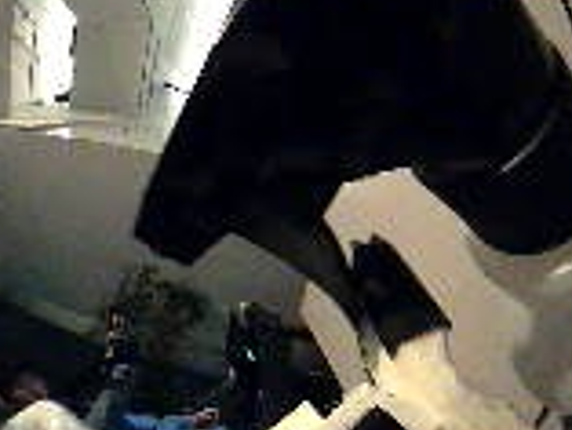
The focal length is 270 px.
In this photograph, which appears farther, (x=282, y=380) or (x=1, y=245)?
(x=1, y=245)

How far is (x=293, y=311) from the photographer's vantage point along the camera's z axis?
7.333 ft

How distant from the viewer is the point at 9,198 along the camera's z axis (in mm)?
1645

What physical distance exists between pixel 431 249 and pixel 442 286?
63 mm

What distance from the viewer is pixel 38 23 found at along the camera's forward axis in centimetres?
217.7

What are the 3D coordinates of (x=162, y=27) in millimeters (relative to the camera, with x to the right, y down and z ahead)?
(-1522, -2526, 2934)

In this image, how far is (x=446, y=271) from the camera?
35.9 centimetres

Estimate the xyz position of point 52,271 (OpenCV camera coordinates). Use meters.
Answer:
(-2.132, 0.557, 1.944)

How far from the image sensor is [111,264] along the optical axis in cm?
196.6

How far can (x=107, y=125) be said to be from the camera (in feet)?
7.38

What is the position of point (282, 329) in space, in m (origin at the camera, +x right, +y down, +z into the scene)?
(-0.002, 0.480, 1.115)

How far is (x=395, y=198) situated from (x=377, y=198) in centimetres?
8.3

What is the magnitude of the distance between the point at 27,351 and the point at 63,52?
384.6cm

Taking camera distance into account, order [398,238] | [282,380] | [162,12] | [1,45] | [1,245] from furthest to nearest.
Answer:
[162,12]
[1,245]
[1,45]
[282,380]
[398,238]

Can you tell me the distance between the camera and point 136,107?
282.4cm

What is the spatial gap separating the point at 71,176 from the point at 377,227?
2138 mm

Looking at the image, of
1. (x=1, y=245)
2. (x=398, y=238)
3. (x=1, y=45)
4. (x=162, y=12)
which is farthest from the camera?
(x=162, y=12)

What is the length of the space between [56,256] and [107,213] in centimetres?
78.7

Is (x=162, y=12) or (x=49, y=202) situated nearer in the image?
(x=49, y=202)

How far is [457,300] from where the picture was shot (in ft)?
1.06

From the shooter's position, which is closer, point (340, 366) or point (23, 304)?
point (340, 366)

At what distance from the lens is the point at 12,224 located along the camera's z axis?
5.683 feet

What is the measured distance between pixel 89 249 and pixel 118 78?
211.2cm
